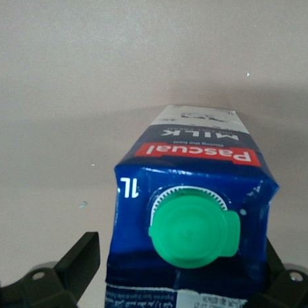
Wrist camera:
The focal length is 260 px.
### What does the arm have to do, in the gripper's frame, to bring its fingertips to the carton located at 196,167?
Right 1 centimeter, up 6 centimeters, back 5 centimeters.

